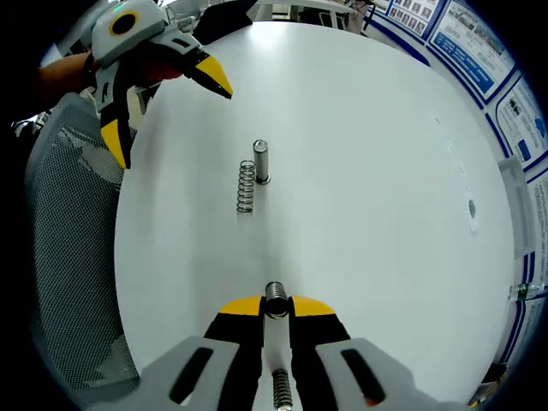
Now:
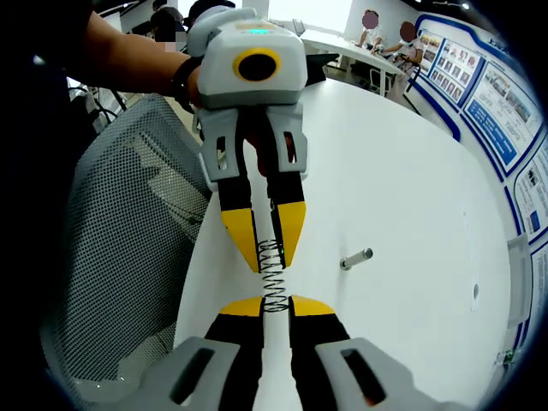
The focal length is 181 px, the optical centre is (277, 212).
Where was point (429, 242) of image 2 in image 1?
[391, 145]
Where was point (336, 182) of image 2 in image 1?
[250, 101]
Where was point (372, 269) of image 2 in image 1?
[307, 180]
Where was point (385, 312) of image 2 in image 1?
[341, 235]
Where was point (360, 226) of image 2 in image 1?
[283, 135]
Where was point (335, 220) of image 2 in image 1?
[249, 136]
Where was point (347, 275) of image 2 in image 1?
[270, 191]
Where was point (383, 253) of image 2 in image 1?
[320, 159]
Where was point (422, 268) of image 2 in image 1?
[387, 175]
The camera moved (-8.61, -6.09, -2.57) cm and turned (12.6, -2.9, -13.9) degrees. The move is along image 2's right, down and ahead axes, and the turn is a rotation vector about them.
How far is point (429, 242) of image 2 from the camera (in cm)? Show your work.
In image 1: (391, 145)
Lens distortion: too large to triangulate
Estimated depth ~ 23.8 cm
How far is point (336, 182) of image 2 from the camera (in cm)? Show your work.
In image 1: (250, 101)
Lens distortion: too large to triangulate
Estimated depth ~ 27.4 cm
